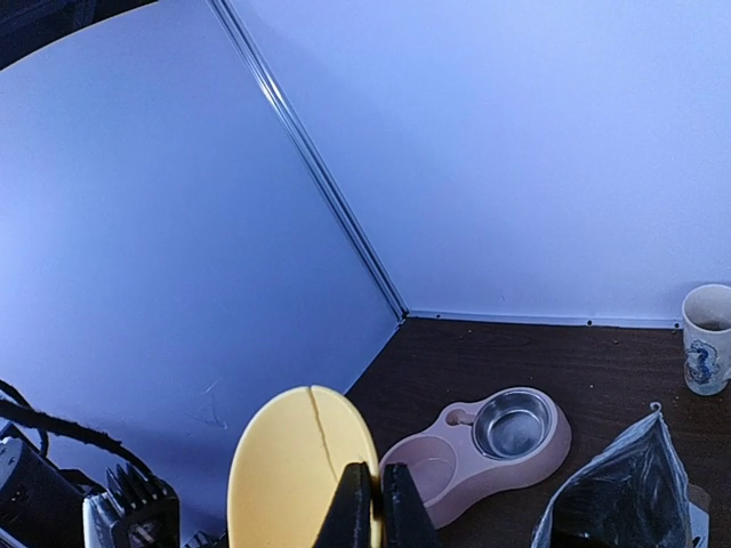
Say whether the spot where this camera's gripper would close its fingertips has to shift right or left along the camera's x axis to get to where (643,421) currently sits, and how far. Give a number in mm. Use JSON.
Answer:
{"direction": "right", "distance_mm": 146}

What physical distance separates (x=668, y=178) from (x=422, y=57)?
42.1 cm

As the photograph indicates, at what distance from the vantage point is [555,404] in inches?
19.46

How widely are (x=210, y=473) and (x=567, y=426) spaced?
0.653m

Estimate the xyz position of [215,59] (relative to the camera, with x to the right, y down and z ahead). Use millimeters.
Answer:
(-328, -444, 686)

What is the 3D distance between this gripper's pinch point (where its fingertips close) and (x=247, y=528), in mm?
59

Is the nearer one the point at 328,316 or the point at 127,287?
the point at 127,287

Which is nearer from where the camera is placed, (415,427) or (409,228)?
(415,427)

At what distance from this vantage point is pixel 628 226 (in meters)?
0.510

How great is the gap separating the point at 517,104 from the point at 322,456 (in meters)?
0.561

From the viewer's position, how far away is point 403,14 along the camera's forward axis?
52.1 centimetres

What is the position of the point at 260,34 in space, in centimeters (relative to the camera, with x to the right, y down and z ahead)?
(-23.9, -51.4, 71.1)

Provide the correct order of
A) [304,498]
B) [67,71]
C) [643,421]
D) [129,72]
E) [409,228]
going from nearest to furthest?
[304,498]
[643,421]
[67,71]
[129,72]
[409,228]

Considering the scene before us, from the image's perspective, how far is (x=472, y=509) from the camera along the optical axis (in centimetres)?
46.1

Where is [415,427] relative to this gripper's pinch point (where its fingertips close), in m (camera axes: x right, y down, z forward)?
(0.076, 0.223, 0.558)

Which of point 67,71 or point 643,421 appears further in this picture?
point 67,71

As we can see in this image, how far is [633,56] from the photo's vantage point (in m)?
0.365

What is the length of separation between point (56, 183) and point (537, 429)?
862 millimetres

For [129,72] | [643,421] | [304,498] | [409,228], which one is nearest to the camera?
[304,498]

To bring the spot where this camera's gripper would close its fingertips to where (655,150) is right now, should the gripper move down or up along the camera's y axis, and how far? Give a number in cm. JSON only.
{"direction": "up", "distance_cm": 22.2}

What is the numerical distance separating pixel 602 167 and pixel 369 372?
0.630m

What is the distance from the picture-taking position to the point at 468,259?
30.31 inches

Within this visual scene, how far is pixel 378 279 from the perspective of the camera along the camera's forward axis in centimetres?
97.2

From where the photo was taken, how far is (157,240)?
0.620 meters

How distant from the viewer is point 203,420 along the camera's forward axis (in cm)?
66.2

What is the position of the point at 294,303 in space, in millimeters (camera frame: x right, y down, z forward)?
(-165, 68, 818)

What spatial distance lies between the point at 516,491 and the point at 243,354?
0.552m
